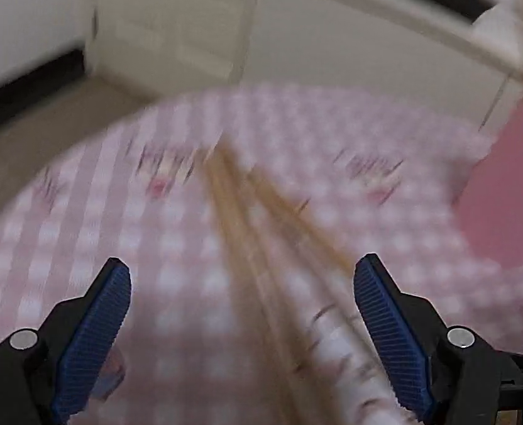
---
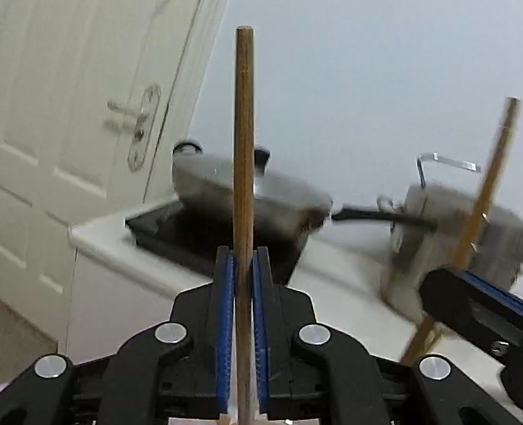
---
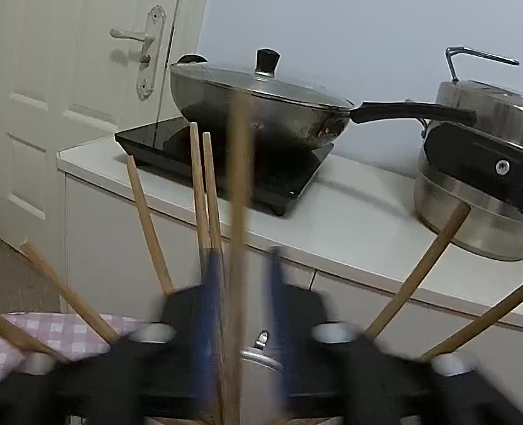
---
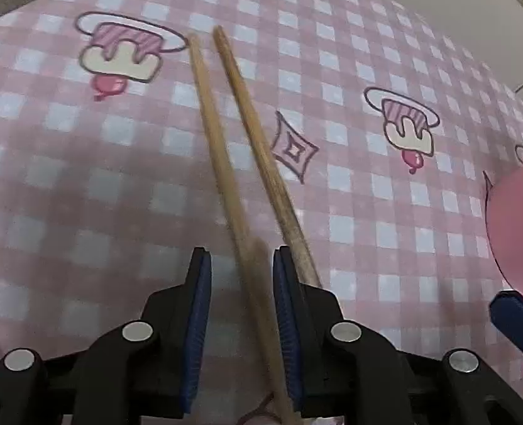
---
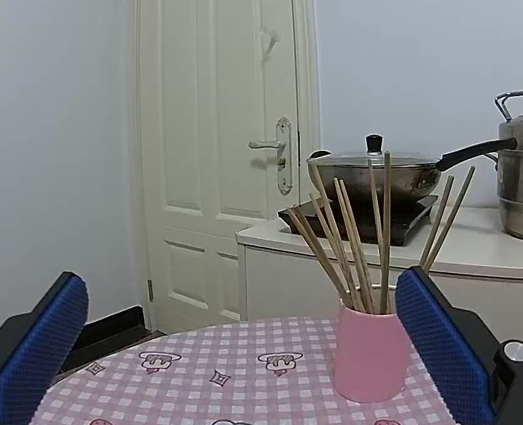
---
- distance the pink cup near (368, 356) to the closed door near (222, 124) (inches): 47.1
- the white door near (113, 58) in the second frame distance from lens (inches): 40.7
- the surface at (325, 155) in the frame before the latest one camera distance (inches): 6.8
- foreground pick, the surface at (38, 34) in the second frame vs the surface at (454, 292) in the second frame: surface at (454, 292) in the second frame
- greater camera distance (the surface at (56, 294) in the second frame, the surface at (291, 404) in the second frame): surface at (56, 294) in the second frame
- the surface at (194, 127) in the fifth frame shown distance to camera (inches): 59.4
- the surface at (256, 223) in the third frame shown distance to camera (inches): 18.9
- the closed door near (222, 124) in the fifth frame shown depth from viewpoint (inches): 56.2
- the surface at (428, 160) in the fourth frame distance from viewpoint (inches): 7.8
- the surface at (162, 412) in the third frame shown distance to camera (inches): 2.8
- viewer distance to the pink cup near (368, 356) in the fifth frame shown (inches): 14.0
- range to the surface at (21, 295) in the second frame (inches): 51.5
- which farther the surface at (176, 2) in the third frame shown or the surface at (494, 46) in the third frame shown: surface at (176, 2) in the third frame shown
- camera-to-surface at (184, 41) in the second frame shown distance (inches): 38.2
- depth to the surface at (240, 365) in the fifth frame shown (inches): 17.8
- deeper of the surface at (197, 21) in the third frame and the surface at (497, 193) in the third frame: surface at (197, 21) in the third frame
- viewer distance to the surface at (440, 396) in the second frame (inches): 2.5
